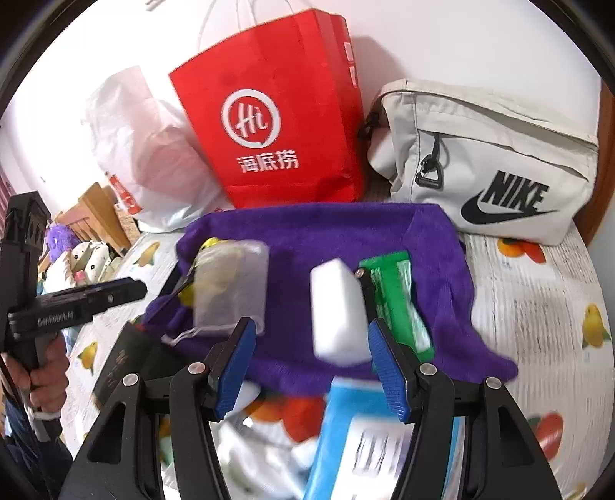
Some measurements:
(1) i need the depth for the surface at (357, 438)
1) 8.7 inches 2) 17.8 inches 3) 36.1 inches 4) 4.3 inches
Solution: 4
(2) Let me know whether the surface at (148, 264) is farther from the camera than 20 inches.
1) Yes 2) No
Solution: 2
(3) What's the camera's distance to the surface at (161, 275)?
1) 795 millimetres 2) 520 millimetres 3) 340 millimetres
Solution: 3
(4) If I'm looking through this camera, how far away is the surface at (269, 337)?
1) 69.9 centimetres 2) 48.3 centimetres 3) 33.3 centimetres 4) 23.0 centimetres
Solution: 4
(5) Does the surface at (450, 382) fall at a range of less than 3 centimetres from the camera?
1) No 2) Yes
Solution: 1
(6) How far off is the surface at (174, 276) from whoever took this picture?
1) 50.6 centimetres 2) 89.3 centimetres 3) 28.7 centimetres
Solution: 3
